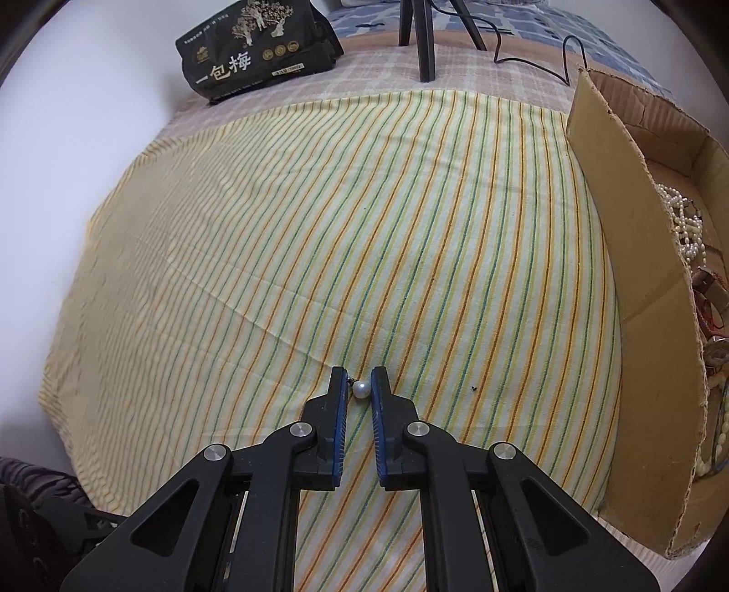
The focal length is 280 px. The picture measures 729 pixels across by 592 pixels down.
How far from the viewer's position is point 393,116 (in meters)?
0.184

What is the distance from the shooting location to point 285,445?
72mm

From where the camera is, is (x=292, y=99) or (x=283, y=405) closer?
(x=283, y=405)

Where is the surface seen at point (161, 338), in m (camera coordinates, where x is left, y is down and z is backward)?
(0.146, 0.027, -0.170)

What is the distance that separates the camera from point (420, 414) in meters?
0.111

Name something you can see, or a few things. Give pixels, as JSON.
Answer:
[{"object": "pearl strand", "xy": [684, 218]}, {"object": "black cable", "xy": [535, 63]}]

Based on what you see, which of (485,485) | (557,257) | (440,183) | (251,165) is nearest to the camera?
(485,485)

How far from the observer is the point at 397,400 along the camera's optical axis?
0.097 m

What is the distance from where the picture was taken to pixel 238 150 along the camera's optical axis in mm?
224

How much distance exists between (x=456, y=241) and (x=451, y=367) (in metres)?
0.063

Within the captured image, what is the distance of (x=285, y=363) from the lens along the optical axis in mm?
136

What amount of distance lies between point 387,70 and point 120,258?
365 mm

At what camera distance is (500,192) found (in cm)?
13.7

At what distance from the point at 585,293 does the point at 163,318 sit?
26.9 cm

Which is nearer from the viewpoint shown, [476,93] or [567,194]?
[567,194]

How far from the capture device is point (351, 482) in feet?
0.356

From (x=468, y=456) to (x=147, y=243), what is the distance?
304 mm

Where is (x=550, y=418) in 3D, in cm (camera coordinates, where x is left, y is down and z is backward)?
(-8.3, 5.0, -9.4)
